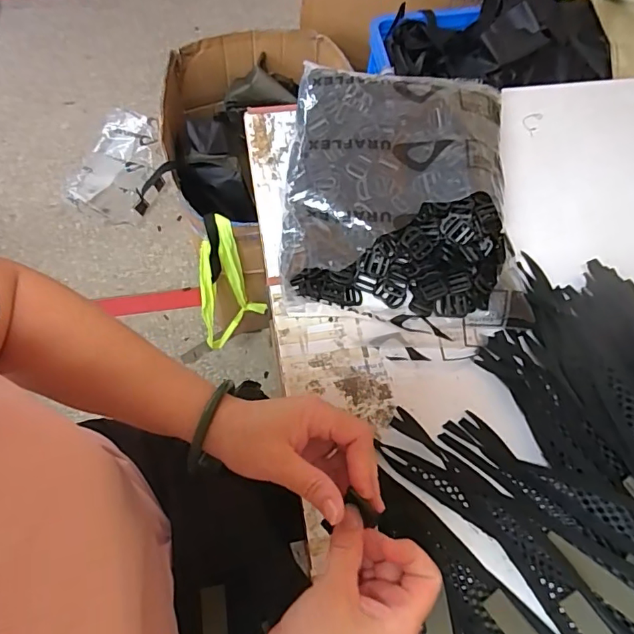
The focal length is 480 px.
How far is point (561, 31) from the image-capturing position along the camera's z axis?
97.0 cm

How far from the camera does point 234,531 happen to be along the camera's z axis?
1.451ft

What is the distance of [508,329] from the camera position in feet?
1.722

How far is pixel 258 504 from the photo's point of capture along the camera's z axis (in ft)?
1.488

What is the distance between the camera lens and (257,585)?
0.421m

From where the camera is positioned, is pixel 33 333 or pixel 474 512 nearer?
pixel 33 333

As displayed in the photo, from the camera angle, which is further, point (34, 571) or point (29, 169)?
point (29, 169)

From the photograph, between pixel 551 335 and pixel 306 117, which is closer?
pixel 551 335

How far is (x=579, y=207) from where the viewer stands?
622mm

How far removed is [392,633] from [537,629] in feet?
0.709

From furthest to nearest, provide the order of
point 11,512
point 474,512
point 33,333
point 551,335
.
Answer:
point 551,335, point 474,512, point 33,333, point 11,512

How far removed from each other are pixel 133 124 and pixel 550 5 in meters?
1.126

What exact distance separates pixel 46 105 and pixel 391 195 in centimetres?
146.3

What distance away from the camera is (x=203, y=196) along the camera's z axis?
1.110m

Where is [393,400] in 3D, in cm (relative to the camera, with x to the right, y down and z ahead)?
(7.9, 8.6, 50.1)

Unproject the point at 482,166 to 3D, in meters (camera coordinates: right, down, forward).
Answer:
(0.186, -0.170, 0.545)

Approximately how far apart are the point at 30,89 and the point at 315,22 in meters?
1.012

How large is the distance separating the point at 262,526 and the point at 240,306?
68.5cm

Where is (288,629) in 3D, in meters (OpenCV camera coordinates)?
(-0.017, 0.186, 0.287)

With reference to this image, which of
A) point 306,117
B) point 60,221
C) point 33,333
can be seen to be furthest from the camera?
point 60,221

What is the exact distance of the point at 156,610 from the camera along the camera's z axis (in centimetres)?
36.6

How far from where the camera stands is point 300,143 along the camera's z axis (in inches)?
23.28

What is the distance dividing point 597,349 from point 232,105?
96.2 cm
